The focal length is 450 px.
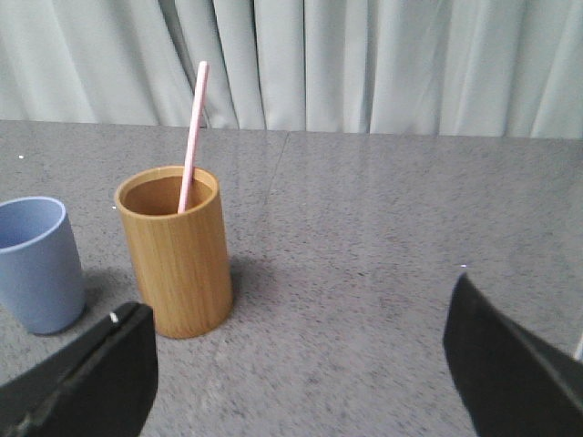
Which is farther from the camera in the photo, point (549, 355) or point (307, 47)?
point (307, 47)

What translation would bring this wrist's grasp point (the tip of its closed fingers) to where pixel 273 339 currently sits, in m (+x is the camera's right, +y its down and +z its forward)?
(-0.016, 0.084, 0.279)

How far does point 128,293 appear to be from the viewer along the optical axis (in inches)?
17.71

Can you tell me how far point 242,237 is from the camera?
0.522 m

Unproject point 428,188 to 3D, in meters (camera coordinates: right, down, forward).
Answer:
(0.188, -0.026, 0.604)

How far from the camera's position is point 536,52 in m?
0.670

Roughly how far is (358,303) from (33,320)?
0.952 ft

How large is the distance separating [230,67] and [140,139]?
19.2 centimetres

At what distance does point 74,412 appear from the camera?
0.258 ft

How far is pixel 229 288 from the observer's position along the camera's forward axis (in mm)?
411

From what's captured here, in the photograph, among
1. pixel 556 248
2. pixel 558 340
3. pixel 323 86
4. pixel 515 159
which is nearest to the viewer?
pixel 558 340

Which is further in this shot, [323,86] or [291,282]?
[323,86]

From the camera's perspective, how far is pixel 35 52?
0.775m

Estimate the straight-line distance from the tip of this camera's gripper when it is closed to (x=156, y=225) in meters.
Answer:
0.239

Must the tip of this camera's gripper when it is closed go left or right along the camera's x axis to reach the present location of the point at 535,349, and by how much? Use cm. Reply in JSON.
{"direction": "right", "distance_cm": 4.3}

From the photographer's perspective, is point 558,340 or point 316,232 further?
point 316,232

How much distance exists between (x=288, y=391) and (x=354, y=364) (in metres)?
0.060

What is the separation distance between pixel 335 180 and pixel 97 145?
0.400m

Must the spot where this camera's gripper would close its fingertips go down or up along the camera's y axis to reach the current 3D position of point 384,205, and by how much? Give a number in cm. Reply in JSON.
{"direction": "up", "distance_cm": 3.5}

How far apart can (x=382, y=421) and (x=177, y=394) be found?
0.157m

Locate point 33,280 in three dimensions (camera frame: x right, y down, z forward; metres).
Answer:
(-0.205, 0.059, 0.364)

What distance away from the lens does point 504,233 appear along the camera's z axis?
0.516 meters

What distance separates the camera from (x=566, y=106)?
2.273 feet

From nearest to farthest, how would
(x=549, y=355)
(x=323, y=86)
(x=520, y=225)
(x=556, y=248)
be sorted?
(x=549, y=355)
(x=556, y=248)
(x=520, y=225)
(x=323, y=86)

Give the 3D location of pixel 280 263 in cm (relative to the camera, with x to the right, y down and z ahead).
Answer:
(-0.9, 6.0, 48.1)

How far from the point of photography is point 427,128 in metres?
0.750

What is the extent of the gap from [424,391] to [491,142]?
493mm
